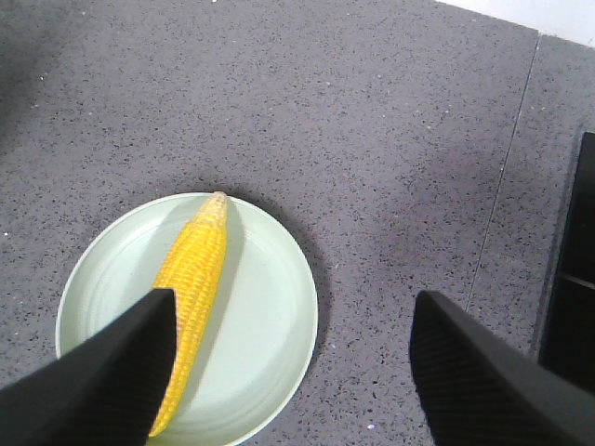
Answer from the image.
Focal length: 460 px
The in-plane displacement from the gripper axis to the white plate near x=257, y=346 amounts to 2.9 centimetres left and 15.4 centimetres down.
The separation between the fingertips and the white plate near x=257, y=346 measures 24.7 centimetres.
